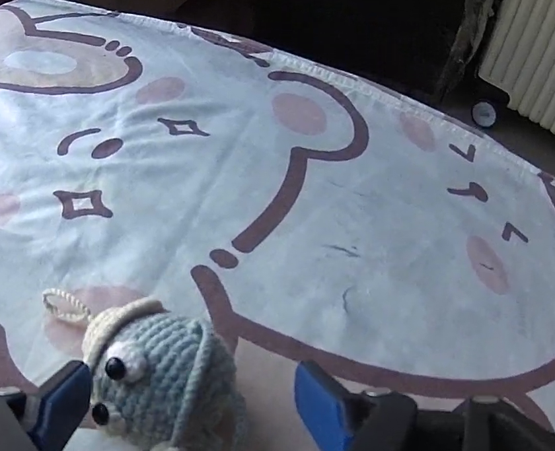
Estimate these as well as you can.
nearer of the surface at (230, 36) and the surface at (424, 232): The surface at (424, 232).
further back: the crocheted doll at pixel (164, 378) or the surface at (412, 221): The surface at (412, 221).
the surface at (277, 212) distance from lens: 28 cm.
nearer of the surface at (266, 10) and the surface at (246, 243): The surface at (246, 243).
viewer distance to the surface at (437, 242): 30 cm.
